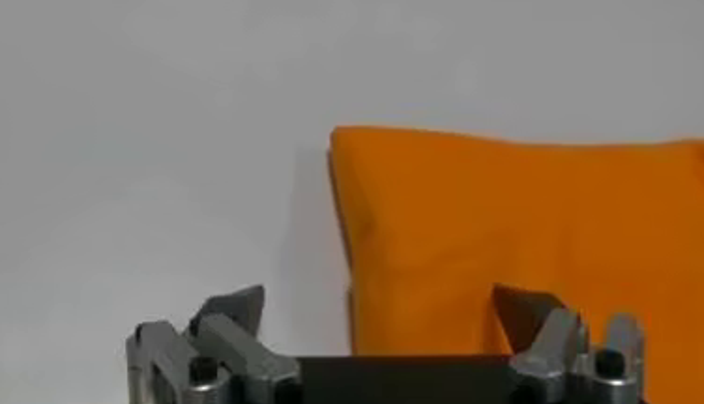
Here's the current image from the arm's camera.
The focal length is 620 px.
Depth estimate for the surface at <452, 287>, please. Give it in centimeters. Round it. Return JSON. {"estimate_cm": 27}
Could you estimate how far the surface at <14, 38> is from the camera (centimeters)? Round it. Return JSON. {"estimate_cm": 28}
Could you check which is nearer to the camera, the surface at <547, 85> or the surface at <57, 21>? Return JSON. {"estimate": "surface at <57, 21>"}
